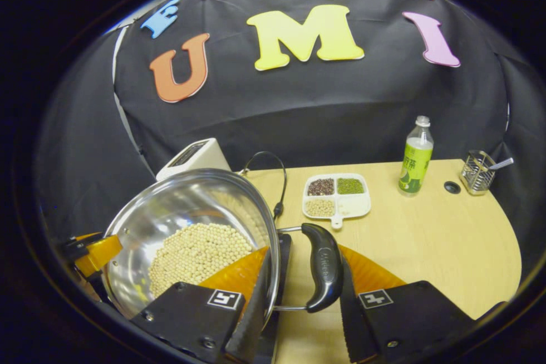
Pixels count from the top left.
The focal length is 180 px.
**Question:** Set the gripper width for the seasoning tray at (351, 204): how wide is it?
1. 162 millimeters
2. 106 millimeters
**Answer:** 1

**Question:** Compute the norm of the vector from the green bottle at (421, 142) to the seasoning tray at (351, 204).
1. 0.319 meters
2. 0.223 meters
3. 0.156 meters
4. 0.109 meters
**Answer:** 2

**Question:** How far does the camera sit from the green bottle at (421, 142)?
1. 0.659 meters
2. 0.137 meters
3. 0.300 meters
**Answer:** 3

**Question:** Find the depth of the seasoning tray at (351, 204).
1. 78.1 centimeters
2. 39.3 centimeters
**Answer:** 2

